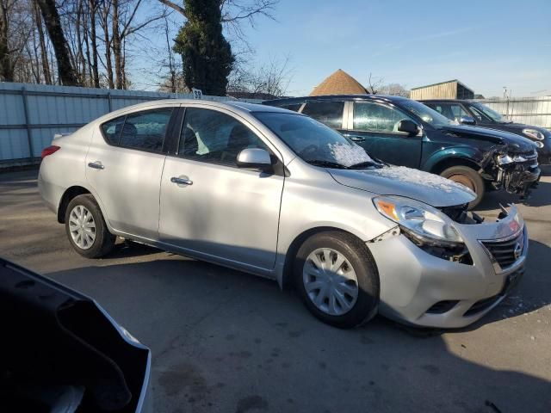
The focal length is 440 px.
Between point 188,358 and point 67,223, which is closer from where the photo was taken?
point 188,358

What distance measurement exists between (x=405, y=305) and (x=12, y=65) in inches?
1194

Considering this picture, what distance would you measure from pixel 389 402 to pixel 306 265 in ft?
3.84

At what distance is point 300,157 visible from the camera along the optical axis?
11.9ft

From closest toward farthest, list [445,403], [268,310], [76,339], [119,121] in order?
[76,339] → [445,403] → [268,310] → [119,121]

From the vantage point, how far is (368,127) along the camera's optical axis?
24.3 ft

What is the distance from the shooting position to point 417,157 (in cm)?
708

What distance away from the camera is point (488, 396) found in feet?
8.50

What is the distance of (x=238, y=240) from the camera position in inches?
145

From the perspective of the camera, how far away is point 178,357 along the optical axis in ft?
9.64

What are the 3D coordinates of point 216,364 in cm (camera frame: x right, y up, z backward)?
(-39, -104, -287)

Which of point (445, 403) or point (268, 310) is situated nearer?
point (445, 403)

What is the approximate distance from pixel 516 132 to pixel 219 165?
9.10 meters

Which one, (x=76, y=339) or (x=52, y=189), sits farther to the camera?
(x=52, y=189)

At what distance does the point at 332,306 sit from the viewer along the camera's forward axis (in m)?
3.31

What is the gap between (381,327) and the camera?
3.39 m

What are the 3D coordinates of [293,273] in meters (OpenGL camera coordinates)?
(0.14, -0.54, -3.52)

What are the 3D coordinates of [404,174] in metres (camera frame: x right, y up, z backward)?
(1.13, 0.28, -3.84)

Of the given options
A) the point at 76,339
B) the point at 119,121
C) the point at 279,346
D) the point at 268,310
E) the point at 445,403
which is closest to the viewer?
the point at 76,339

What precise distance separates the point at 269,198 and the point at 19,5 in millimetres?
30610

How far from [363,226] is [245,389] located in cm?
135

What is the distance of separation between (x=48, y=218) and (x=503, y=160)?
22.7 ft

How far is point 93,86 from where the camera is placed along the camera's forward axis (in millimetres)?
29297
